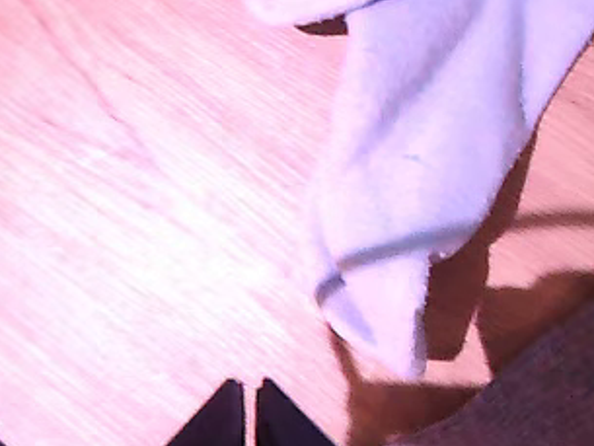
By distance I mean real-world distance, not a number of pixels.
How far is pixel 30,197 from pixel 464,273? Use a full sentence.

A string stretched from pixel 30,197 to pixel 464,273 would measure 13 centimeters.

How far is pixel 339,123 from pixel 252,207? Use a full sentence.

A string stretched from pixel 339,123 to pixel 252,207 would measure 5 centimeters.

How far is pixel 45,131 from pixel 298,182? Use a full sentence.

A string stretched from pixel 45,131 to pixel 298,182 would measure 8 centimeters.

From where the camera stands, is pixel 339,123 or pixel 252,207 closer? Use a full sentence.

Between pixel 339,123 and pixel 252,207, the lens is nearest to pixel 339,123.

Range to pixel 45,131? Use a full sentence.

The estimated depth of pixel 45,131 from the camera is 26 centimeters.

